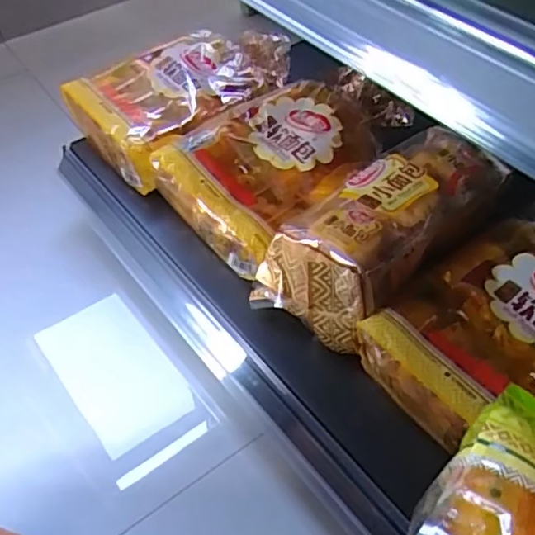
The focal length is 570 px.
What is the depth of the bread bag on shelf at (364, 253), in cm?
54.5
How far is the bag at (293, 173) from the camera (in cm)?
61.3
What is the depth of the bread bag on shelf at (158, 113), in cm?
72.1
